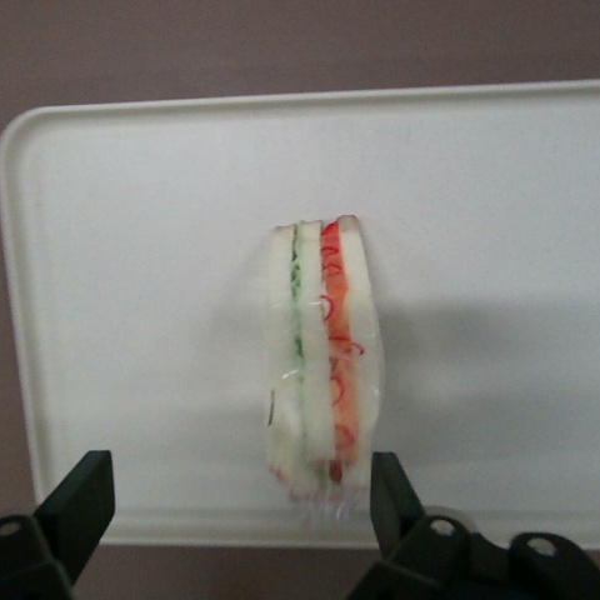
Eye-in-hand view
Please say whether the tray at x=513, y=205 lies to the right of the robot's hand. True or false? True.
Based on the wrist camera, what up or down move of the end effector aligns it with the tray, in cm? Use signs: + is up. +9.0
